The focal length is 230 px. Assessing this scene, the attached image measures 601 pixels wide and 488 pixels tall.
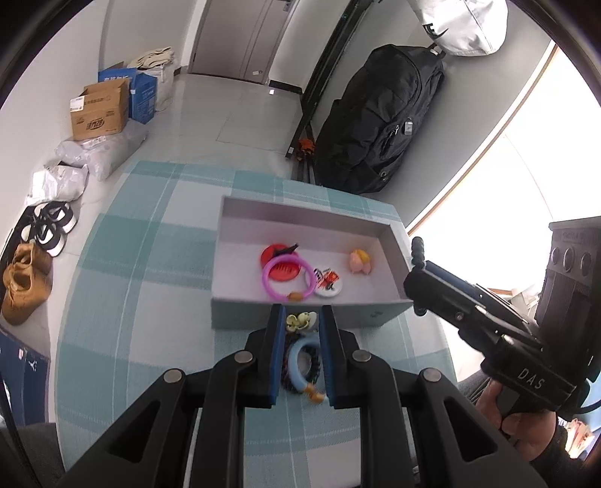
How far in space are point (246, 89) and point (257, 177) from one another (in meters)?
1.99

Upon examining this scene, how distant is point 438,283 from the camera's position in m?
0.11

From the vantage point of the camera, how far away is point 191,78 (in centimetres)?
152.5

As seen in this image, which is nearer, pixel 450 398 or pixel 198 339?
pixel 450 398

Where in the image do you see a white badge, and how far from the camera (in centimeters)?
[329,287], 23.5 centimeters

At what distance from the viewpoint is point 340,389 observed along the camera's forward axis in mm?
66

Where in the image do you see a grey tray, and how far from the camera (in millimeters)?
(240, 311), 151 millimeters

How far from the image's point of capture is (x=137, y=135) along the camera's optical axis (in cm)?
75.2

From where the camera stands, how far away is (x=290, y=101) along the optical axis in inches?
69.51

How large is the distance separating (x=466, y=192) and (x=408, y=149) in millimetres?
180

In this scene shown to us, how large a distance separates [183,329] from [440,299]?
18.6cm

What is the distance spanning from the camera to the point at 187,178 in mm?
262

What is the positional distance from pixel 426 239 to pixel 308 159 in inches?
30.43

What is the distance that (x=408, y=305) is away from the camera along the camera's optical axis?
0.639 feet

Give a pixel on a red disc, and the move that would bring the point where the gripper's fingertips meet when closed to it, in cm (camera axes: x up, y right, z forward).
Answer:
(283, 266), offset (2.5, -1.7, 10.0)

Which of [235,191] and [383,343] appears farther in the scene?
[235,191]

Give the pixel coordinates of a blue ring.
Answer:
(295,358)

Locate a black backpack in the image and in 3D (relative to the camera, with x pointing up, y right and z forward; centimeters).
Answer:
(379, 120), at (28.6, 16.6, 40.6)

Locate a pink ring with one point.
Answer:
[265,279]

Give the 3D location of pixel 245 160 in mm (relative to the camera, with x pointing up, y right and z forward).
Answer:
(461, -259, 1020)

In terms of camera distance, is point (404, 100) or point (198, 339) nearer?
point (198, 339)

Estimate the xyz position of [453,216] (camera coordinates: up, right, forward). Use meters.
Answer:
(0.094, 0.359, 0.450)

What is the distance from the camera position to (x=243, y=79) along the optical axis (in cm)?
178.2
